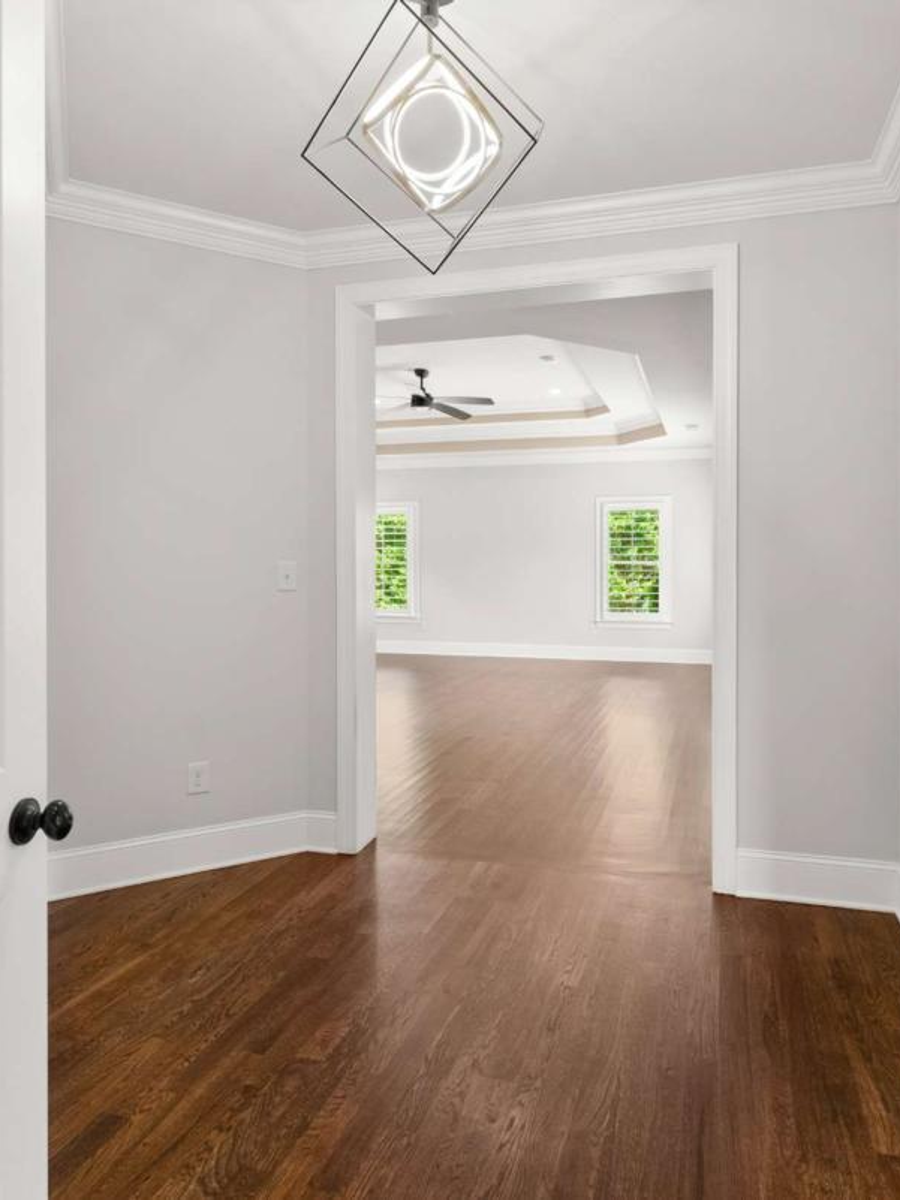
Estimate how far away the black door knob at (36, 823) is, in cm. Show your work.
Endpoints: (8, 822), (74, 822)
Actual size ≈ 9.3 cm
Apparent size = 74 − 8 = 66 px
Focal length ≈ 700 px
Depth = focal length × actual size / apparent size = 700 × 9.3 / 66 = 98.6 cm
